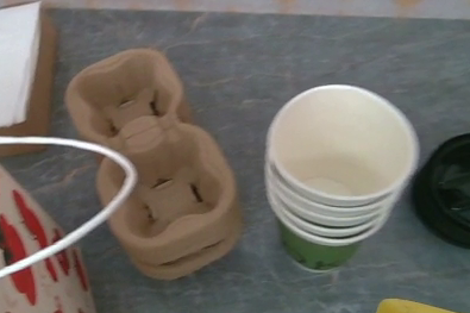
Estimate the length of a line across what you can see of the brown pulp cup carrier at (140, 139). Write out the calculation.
Actual size ~ 22.4 cm
Edges: (101, 60), (204, 266)
Size in the image = sqrt((204 - 101)**2 + (266 - 60)**2) = 230 px
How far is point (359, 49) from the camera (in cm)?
55.7
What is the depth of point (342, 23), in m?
0.59
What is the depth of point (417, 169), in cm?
45.6
